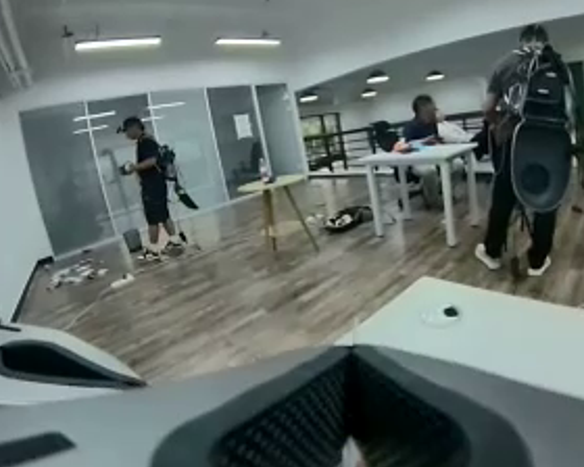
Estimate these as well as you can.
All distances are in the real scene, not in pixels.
The straight-line distance between the point at (205,309) and the point at (197,101) is 4.2 m.
Straight-line distance, the point at (326,236) to the point at (211,392): 3.1 m.
Seen from the camera, the point at (326,236) lies further off than the point at (205,309) by about 0.9 m.
The distance between the lens and the point at (293,336) is 1.7 m.
